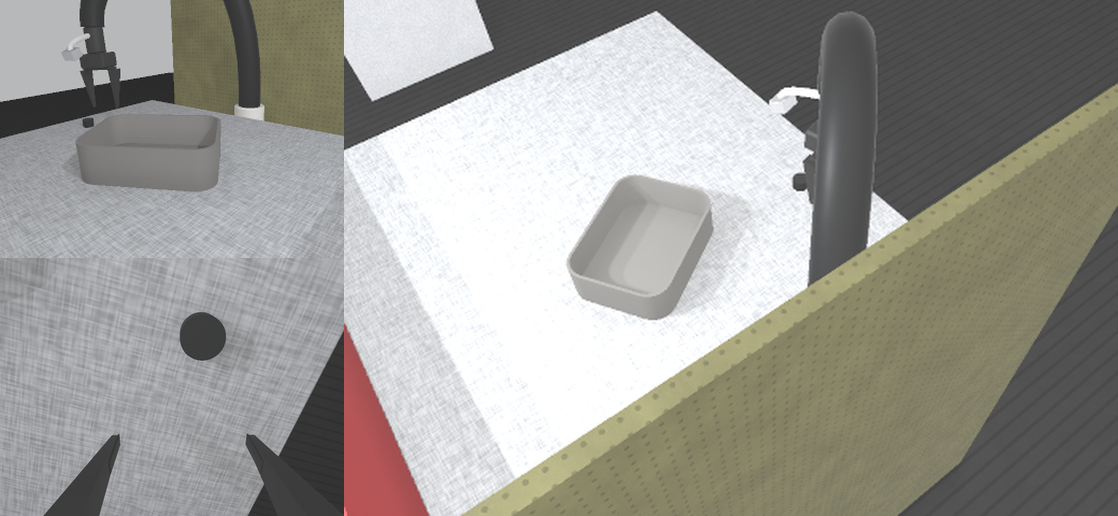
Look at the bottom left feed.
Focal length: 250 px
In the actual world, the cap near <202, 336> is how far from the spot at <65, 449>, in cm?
15.8cm
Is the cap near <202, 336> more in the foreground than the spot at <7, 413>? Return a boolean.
true
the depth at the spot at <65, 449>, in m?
0.227m
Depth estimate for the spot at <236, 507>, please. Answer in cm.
24.4cm
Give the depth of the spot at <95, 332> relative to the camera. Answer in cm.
18.9cm
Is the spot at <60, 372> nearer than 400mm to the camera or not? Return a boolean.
true
